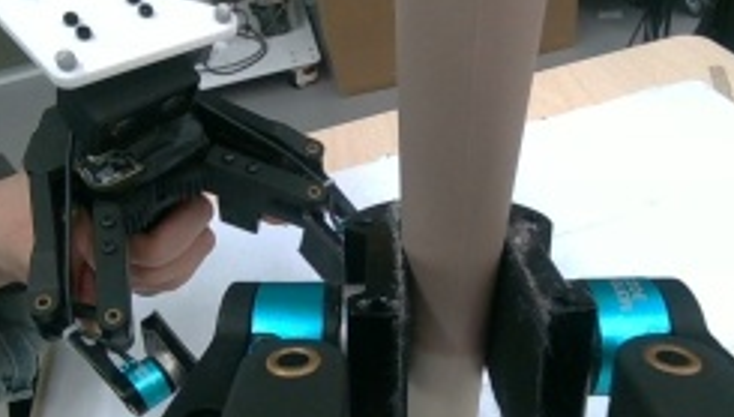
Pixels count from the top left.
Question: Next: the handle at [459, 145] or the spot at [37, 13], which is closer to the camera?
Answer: Pretty sure it's the handle at [459, 145].

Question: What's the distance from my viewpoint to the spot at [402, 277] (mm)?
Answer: It's roughly 89 mm from the lens.

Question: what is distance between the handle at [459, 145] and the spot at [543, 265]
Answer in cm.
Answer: Estimated: 2.4 cm.

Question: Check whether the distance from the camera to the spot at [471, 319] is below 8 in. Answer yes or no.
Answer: Yes.

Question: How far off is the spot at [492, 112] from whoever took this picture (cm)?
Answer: Approximately 7.2 cm.

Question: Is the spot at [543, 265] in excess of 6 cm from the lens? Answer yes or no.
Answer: Yes.

